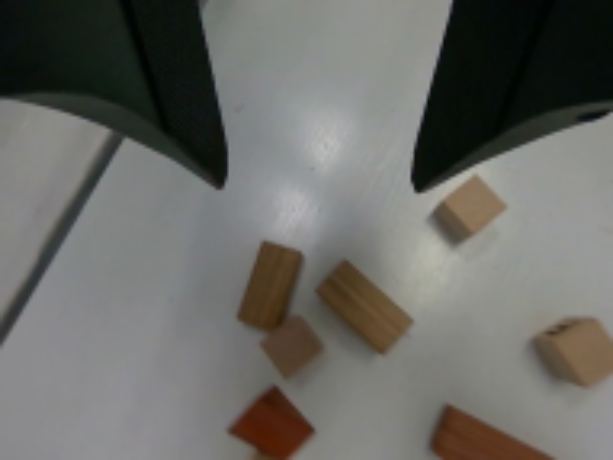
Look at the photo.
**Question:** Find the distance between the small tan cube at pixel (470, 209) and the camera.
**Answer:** about 0.244 m

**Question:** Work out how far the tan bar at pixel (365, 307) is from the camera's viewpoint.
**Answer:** about 0.240 m

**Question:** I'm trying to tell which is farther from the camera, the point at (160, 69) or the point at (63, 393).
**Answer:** the point at (63, 393)

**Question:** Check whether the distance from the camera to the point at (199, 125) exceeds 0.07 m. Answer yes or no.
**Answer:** yes

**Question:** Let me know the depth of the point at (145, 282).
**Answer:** about 0.293 m

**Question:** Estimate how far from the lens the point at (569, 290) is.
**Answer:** about 0.253 m

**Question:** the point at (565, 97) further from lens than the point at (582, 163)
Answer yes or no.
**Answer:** no

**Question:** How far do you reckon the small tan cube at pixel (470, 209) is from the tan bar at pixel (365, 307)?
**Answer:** about 0.094 m

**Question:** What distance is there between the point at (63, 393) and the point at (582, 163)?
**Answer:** about 0.423 m

